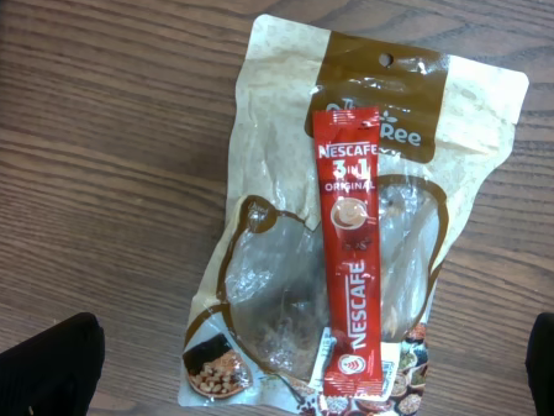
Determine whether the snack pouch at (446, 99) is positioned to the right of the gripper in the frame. Yes.
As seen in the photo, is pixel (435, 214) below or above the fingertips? Pixel (435, 214) appears above the fingertips in the photo.
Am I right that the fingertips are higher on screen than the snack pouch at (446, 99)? No.
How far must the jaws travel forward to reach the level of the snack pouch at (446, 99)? Around 147 mm forward.
